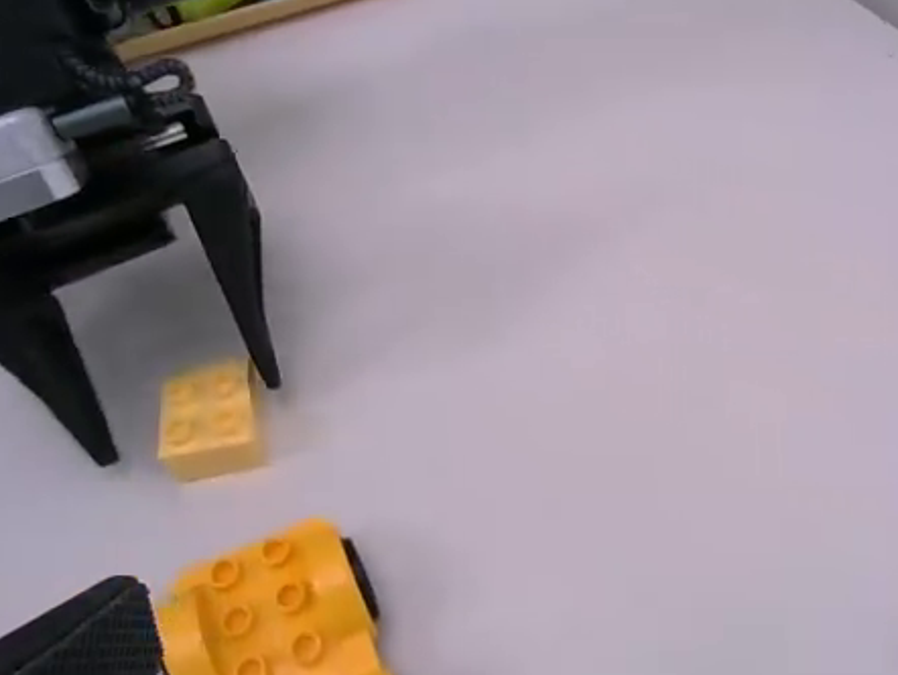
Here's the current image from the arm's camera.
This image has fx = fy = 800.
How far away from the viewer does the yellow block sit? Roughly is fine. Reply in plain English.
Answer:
The yellow block lies at roughly 0.27 m from the camera.
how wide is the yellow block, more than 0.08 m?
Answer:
No
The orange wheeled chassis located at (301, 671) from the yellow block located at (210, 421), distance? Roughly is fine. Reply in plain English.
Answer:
The distance from the orange wheeled chassis to the yellow block is 0.09 m.
